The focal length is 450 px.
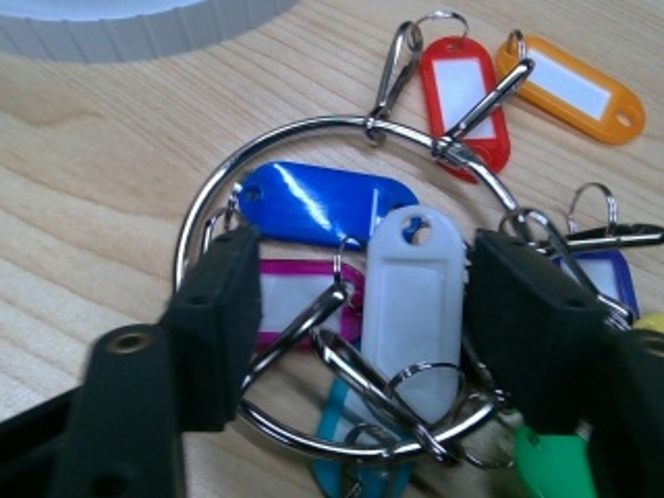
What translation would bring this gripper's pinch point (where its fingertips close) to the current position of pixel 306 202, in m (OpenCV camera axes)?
(-0.015, -0.018, 0.004)

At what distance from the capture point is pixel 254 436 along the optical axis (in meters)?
0.102

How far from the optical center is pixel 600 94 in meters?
0.133

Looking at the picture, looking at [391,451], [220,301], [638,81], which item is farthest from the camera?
[638,81]

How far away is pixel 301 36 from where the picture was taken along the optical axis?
0.141 meters

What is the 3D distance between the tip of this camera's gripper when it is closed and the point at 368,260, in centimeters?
1.2

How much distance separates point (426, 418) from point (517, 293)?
0.117ft

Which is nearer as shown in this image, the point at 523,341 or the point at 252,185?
the point at 523,341

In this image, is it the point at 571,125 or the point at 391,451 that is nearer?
the point at 391,451

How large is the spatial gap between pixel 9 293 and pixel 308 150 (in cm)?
8.4

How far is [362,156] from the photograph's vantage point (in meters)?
0.128

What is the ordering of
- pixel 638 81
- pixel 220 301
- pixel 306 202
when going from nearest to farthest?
pixel 220 301
pixel 306 202
pixel 638 81

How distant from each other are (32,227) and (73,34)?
56 mm

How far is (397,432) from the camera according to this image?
96 millimetres

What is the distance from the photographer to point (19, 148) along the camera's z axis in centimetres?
12.4

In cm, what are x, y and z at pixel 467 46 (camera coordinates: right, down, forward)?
(4.1, -6.2, 13.7)

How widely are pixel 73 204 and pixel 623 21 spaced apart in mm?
180

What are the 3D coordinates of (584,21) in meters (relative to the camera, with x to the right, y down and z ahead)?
(0.083, -0.075, 0.149)

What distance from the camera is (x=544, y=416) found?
0.071 meters

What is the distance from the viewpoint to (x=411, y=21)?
0.144 m

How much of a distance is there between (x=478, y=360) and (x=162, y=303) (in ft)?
0.243

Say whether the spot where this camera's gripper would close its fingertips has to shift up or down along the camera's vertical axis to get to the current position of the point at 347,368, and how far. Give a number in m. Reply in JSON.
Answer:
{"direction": "down", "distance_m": 0.019}

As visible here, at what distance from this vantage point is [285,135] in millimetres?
127

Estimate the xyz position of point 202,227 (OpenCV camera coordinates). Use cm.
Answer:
(-3.4, -0.6, 11.9)

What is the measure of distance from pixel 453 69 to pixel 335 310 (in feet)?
0.268

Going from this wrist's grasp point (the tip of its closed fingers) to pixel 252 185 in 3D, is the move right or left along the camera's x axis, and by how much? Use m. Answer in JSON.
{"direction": "left", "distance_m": 0.029}

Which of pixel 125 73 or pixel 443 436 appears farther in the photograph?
pixel 125 73
